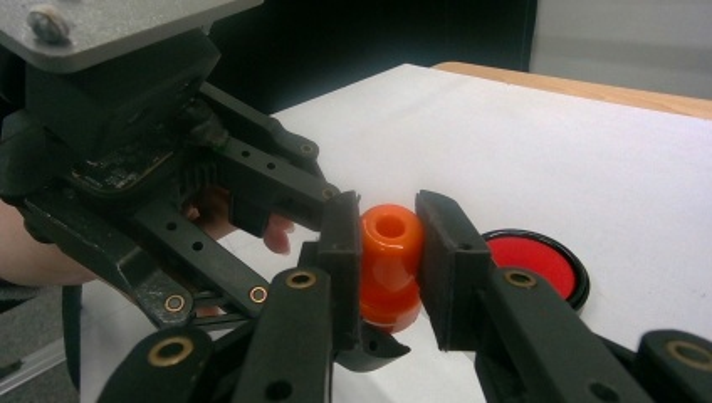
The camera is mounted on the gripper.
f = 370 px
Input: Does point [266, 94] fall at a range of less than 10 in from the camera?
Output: No.
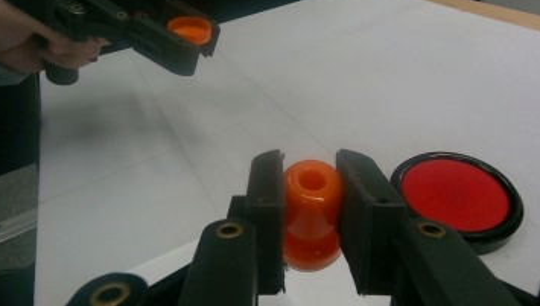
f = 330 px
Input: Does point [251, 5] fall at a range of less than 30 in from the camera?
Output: Yes.
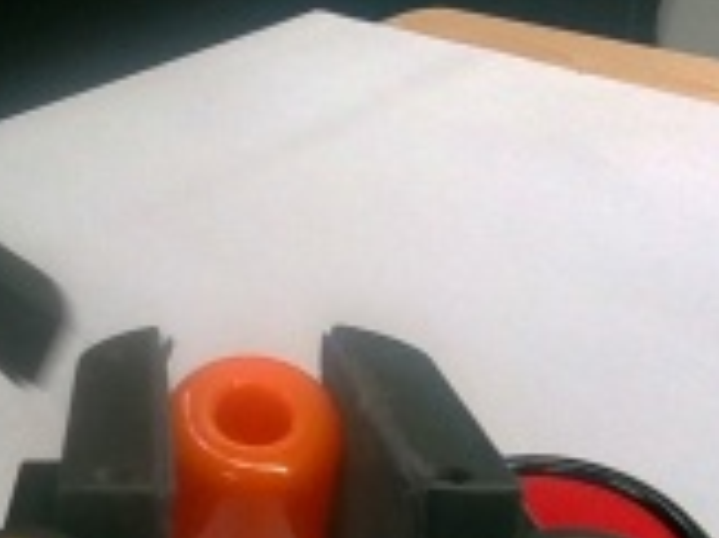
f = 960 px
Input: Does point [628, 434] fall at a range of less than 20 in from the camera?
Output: Yes.
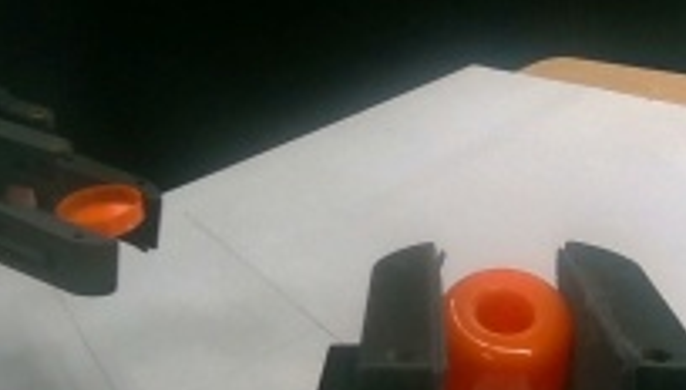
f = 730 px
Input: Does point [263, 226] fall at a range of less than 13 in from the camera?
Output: No.
